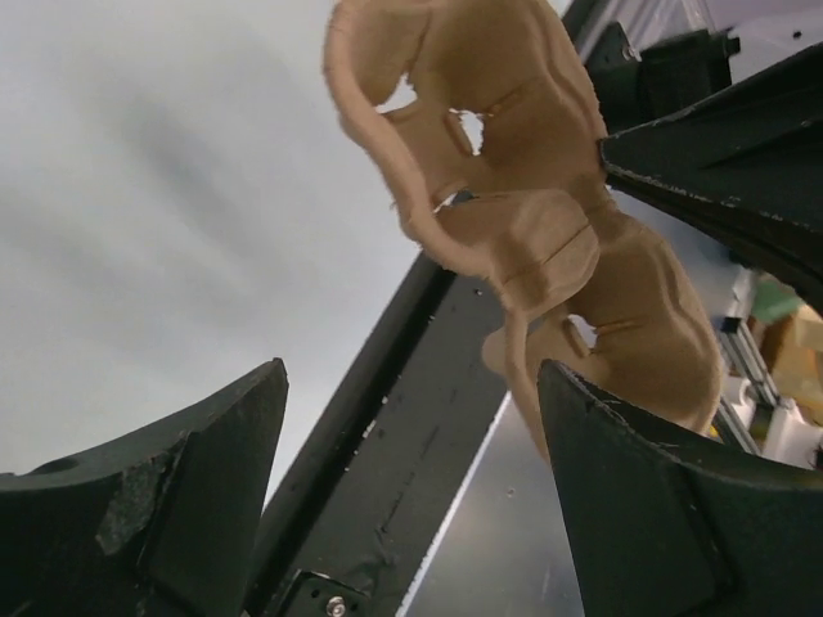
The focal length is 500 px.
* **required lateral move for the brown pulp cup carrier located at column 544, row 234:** Right.
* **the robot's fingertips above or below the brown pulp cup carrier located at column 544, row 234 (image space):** Below.
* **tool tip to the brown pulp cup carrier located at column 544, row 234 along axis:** 51 mm.
